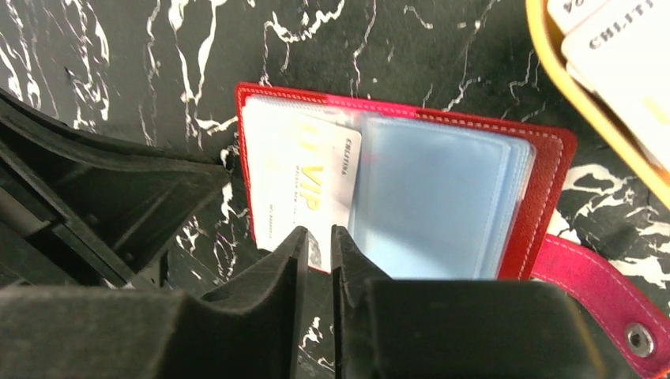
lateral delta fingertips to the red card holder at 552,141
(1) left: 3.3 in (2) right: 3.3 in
2

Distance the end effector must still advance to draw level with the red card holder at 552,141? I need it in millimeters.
7 mm

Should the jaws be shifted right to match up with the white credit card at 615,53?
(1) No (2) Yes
2

